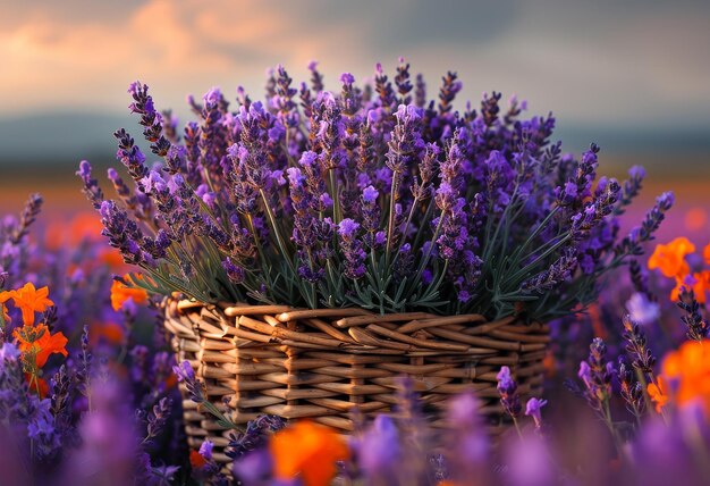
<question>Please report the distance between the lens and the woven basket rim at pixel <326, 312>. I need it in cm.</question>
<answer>98.5 cm</answer>
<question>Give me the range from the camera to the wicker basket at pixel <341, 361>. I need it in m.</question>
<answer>1.001 m</answer>
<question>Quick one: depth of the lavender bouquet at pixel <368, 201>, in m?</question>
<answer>0.959 m</answer>
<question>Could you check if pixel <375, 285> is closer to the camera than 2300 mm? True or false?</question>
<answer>true</answer>
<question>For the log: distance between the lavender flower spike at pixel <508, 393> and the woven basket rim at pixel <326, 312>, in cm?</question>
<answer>16.7 cm</answer>
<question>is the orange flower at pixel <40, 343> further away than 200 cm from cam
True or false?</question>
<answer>false</answer>
